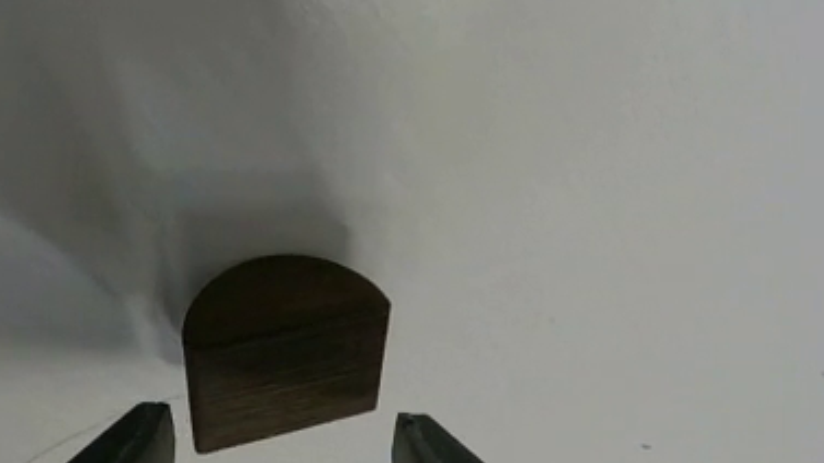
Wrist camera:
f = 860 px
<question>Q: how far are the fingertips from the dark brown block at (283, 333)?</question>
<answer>The straight-line distance between the gripper tips and the dark brown block at (283, 333) is 0.8 inches.</answer>
